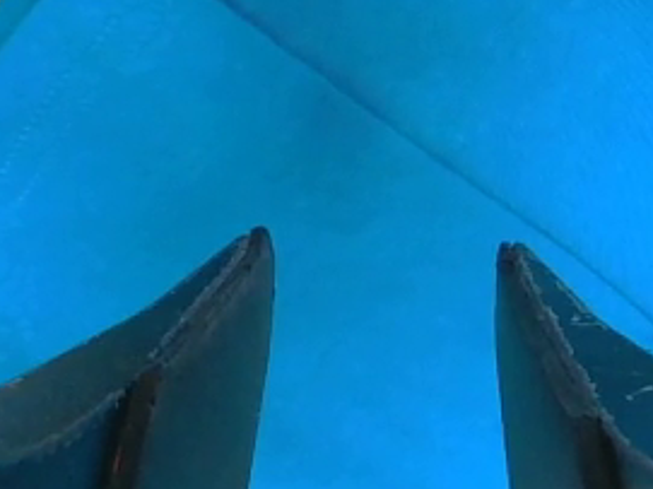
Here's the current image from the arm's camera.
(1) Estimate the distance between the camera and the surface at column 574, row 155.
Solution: 9.6 inches
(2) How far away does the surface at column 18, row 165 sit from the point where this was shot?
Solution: 8.3 inches
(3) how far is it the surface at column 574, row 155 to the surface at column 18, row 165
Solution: 5.4 inches
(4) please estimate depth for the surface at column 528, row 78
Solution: 9.0 inches
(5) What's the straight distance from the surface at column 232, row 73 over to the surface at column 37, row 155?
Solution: 1.8 inches
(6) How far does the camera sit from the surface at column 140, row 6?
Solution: 7.8 inches
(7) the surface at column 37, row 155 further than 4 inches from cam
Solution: yes
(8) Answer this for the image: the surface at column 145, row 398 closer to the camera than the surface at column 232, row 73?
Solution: yes
